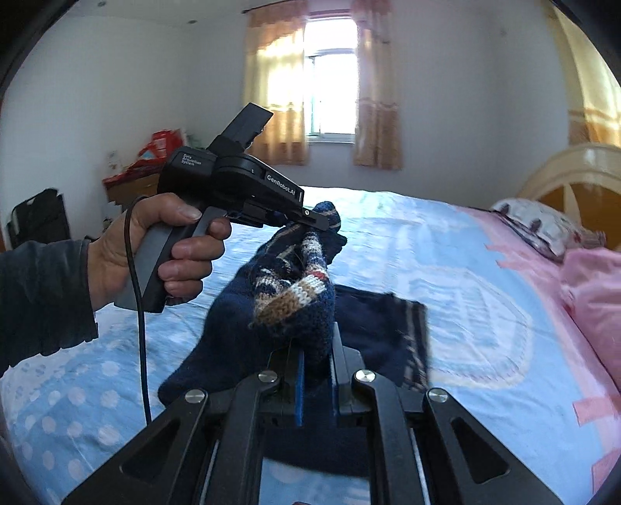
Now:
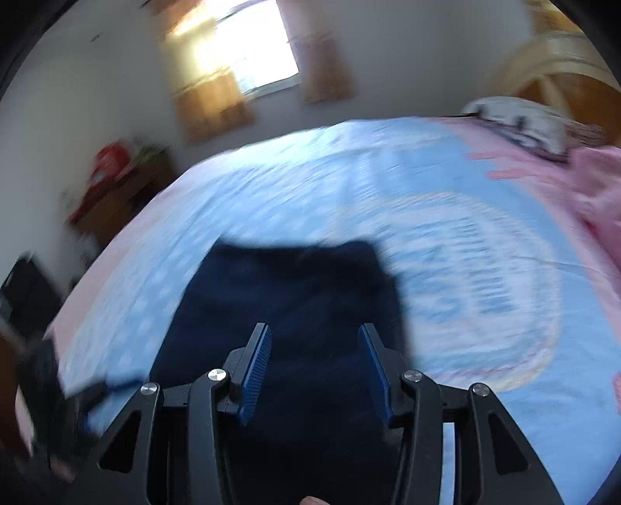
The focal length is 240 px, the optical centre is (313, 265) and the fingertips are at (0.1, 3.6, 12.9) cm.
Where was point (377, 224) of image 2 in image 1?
[412, 277]
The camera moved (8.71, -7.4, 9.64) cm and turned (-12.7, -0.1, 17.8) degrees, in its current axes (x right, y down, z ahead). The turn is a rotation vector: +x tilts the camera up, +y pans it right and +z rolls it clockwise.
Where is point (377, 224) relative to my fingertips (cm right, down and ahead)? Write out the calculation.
Match in image 1: (412, 277)
Lens distortion: small
Without the rotation = (412, 277) rotated by (12.7, 0.1, -17.8) degrees = (406, 192)
Parallax in y = 192 - 224 = -32 px
Pixels from centre = 192 - 265 = -73 px
Depth = (focal length · move down - pixels from centre · move ahead) / parallax = (240 · (-7.4) - (-73) · 9.64) / (-32) = (-1776 - (-703.72)) / (-32) = -1072.28 / (-32) = 33.5 cm
Right of the camera ≈ 9.2 cm
Down from the camera ≈ -5.9 cm
Offset = (right, down, depth) - fingertips = (9.2, -5.9, 33.5) - (0.1, 3.6, 12.9) = (9.1, -9.5, 20.6) cm
Would closing now pinch that exact spot? no
